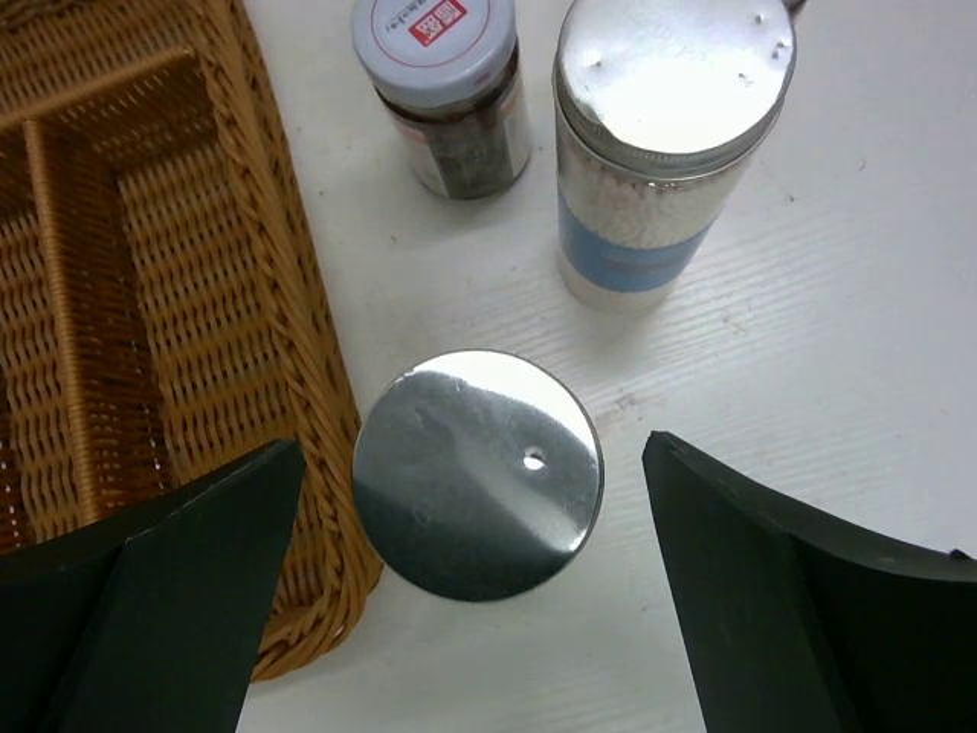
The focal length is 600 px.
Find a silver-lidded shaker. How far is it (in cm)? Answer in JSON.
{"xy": [477, 474], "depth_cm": 13.1}
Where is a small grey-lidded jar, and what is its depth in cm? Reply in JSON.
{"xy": [440, 92], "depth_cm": 21.6}
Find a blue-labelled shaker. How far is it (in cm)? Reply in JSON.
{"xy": [672, 138], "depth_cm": 14.2}
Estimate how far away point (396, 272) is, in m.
0.305
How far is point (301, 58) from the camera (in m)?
0.332
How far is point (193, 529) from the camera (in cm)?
9.5
